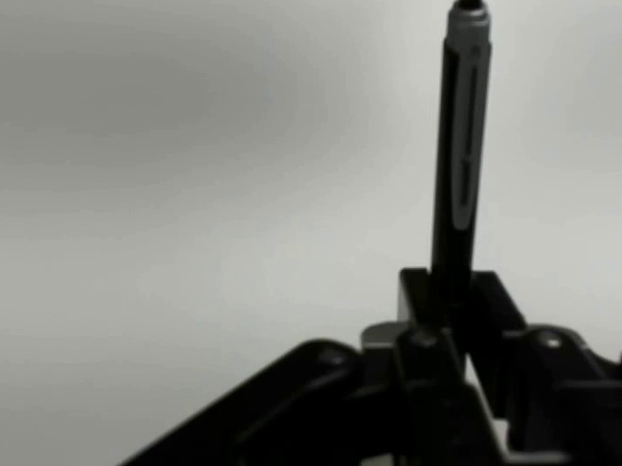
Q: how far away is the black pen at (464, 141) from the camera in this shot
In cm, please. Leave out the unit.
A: 14.1
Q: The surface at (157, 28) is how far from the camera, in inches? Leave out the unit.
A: 16.4
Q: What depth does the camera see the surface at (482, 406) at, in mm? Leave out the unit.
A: 98
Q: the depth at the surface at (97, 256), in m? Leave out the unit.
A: 0.361
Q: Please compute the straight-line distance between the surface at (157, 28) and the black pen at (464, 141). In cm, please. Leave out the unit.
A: 32.5
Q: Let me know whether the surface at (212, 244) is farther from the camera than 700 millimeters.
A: no
